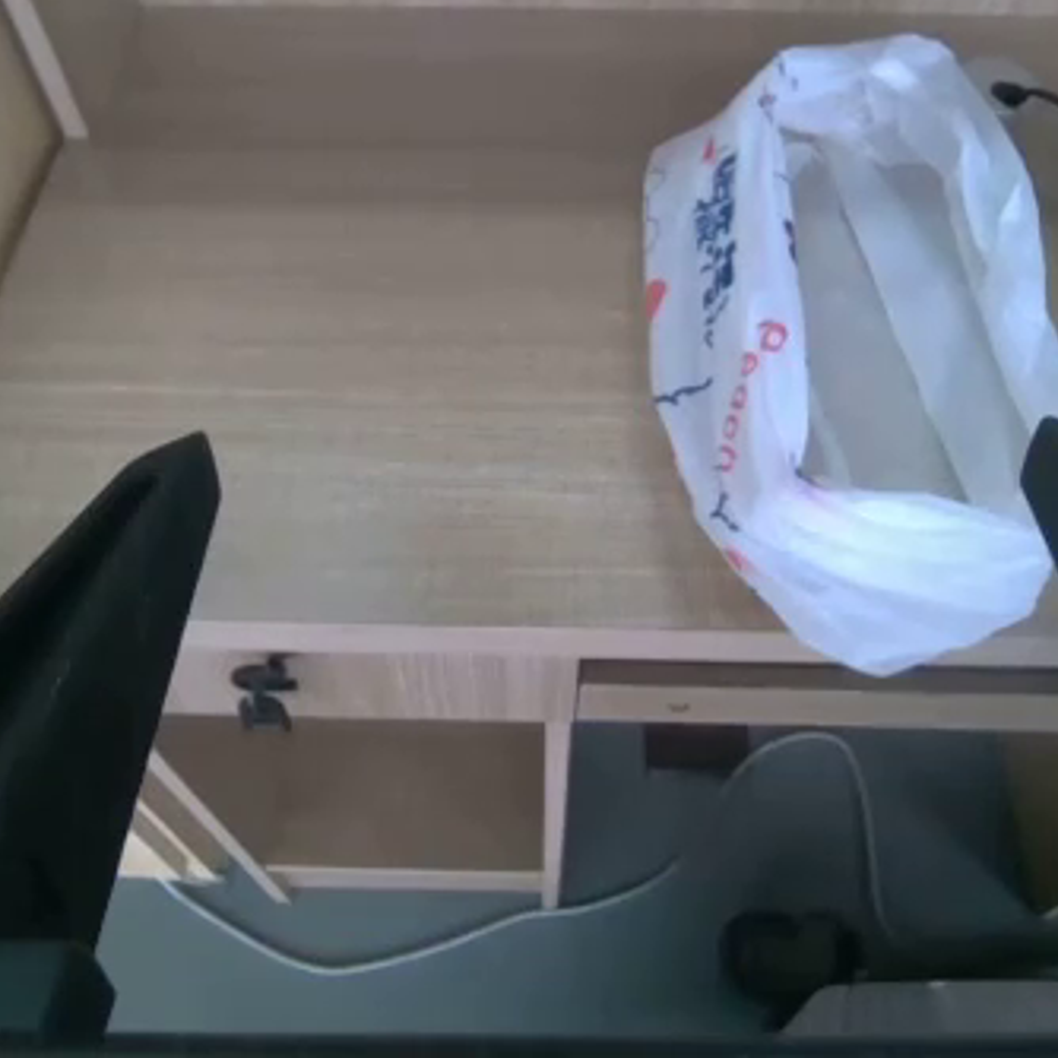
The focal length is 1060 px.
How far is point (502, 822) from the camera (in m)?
0.98
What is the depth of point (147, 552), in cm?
10.6
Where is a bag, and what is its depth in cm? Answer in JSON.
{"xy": [860, 362], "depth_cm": 52.3}
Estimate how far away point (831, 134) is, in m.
0.57
